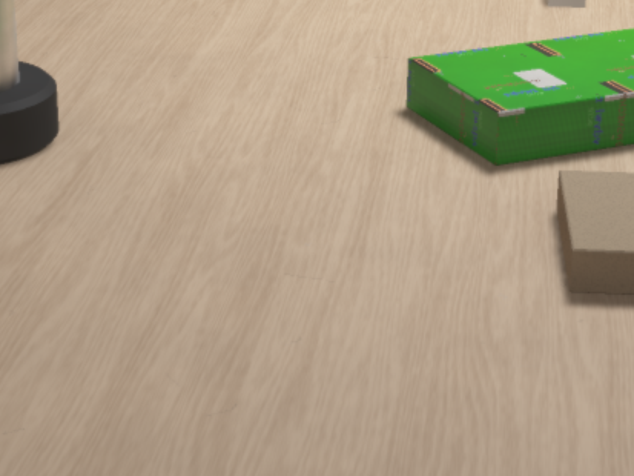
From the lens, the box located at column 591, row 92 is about 934 mm away.
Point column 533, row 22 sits 1177 mm from the camera.
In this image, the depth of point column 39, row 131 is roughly 920 mm.
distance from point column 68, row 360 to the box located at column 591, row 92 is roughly 374 mm
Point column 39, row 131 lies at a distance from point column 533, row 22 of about 413 mm.
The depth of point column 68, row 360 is 701 mm.
